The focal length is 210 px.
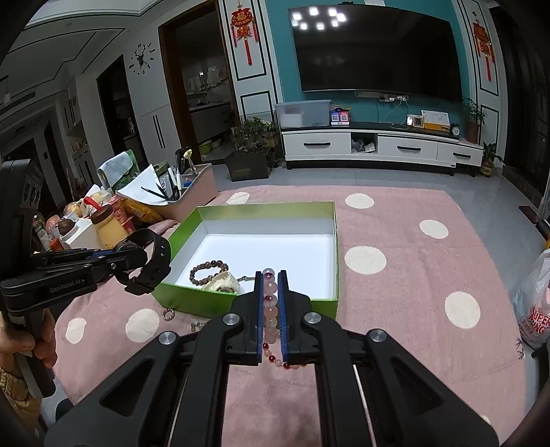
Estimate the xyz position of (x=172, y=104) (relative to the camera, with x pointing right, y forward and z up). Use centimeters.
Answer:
(-124.8, 212.5, 148.9)

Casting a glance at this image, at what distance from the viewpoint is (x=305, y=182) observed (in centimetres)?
168.0

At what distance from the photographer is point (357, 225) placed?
1.341 feet

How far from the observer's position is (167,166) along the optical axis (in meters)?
0.633

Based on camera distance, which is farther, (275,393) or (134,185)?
(134,185)

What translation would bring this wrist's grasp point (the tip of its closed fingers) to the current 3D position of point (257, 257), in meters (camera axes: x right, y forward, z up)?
(-0.028, 0.248, -0.024)

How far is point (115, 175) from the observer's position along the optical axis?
54.6cm

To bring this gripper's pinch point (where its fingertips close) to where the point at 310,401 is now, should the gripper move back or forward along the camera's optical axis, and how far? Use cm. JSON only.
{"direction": "forward", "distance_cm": 3.6}

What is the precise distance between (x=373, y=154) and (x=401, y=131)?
0.344 metres

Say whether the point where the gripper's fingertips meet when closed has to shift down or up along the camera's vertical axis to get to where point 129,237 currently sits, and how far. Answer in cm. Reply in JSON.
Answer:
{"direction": "up", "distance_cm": 2.3}

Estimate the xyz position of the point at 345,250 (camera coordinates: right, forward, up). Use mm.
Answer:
(130, 356, -47)

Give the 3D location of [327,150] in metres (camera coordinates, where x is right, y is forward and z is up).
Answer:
(0.481, 1.732, 0.636)

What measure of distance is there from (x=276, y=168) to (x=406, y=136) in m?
1.276

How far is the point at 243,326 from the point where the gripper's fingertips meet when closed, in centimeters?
5.2

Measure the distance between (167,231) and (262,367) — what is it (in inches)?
16.54

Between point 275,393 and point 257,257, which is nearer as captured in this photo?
point 275,393

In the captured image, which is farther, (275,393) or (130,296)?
(130,296)

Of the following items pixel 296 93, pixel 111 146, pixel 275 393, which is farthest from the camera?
pixel 111 146

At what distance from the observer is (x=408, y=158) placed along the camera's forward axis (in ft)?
5.001

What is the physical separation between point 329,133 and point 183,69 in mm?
3406

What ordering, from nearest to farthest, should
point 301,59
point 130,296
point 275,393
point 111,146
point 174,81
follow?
1. point 275,393
2. point 130,296
3. point 301,59
4. point 174,81
5. point 111,146

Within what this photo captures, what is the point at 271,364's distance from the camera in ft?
0.696

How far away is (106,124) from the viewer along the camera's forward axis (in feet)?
8.364

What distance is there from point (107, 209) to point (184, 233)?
203 mm

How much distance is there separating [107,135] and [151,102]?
1319 millimetres

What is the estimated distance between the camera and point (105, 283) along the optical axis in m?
0.359

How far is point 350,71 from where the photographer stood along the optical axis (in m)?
1.456
